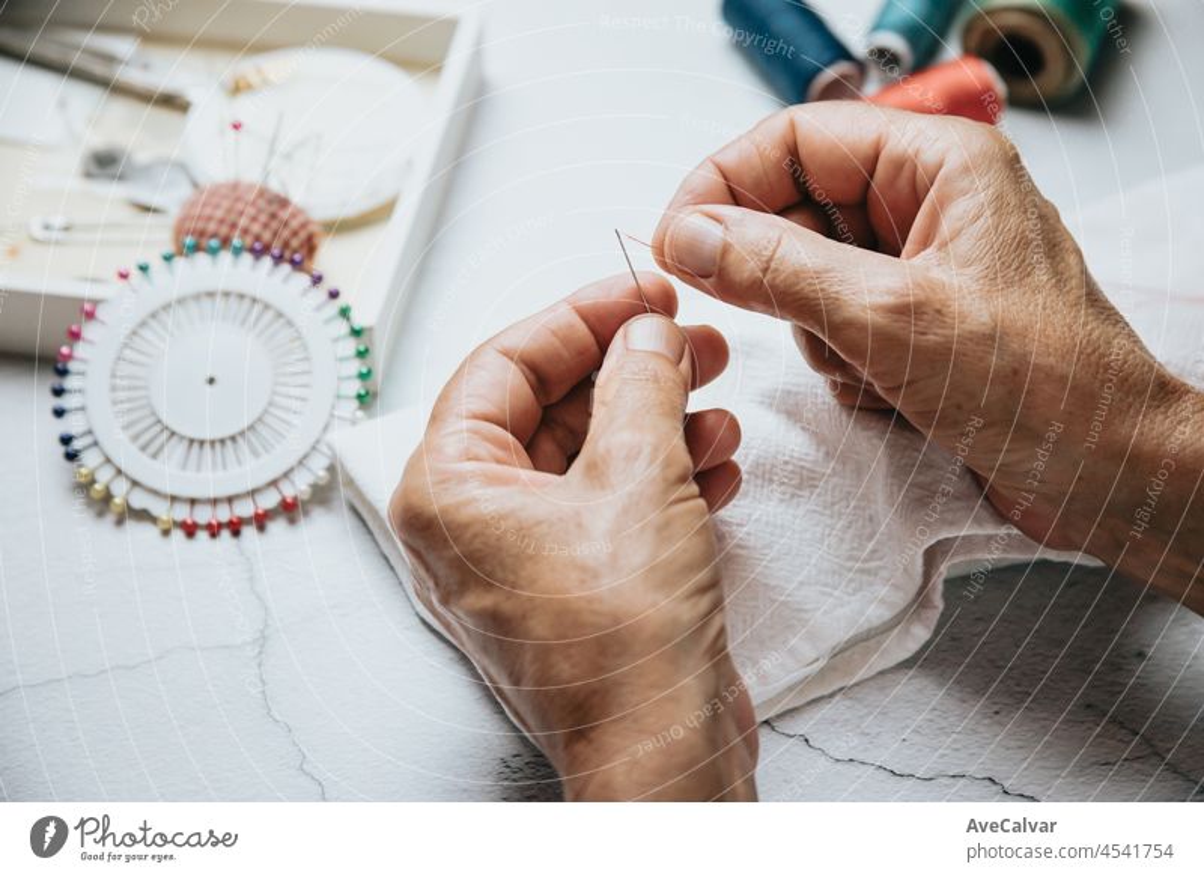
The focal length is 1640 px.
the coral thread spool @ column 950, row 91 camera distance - 50.7 cm
